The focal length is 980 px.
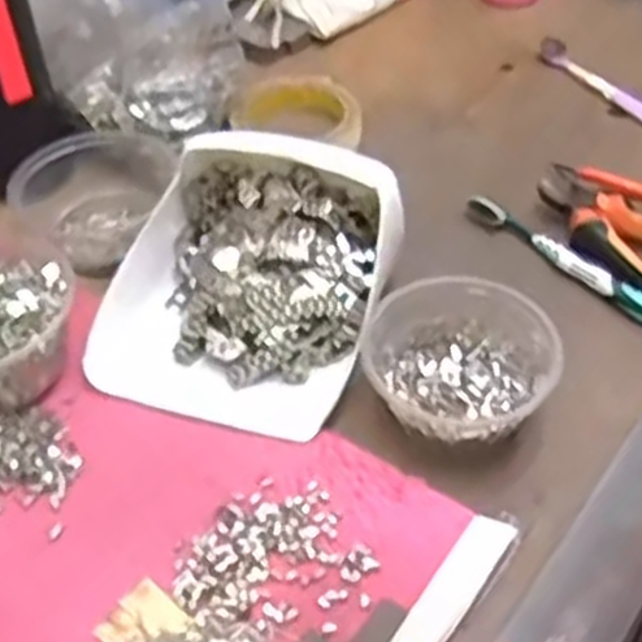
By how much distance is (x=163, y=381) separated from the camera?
571mm

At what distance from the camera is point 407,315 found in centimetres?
57.2

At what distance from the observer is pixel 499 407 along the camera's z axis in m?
0.532

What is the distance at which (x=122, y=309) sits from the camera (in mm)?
598

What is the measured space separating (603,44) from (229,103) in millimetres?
323

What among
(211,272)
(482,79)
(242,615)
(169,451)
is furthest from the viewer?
(482,79)

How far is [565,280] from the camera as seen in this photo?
63.3 cm

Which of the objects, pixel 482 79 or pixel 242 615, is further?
pixel 482 79

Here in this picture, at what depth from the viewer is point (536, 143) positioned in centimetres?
75.0

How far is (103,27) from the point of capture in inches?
30.08

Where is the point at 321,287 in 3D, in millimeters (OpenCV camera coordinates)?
(1, -20, 583)

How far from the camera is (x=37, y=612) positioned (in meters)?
0.477

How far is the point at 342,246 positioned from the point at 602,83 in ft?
1.041

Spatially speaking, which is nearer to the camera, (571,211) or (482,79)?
(571,211)

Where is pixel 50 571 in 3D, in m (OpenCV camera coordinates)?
(-0.132, 0.122, 0.491)

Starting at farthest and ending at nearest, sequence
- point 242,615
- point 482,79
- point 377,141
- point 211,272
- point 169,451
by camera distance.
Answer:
1. point 482,79
2. point 377,141
3. point 211,272
4. point 169,451
5. point 242,615

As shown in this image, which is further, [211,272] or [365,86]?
[365,86]

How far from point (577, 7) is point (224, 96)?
35.3cm

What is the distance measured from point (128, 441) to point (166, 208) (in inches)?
6.22

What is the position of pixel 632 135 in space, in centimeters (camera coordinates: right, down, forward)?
(24.2, -14.4, 75.0)

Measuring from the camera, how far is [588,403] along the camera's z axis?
556mm

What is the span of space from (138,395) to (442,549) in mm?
193

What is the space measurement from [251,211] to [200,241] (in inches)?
1.56
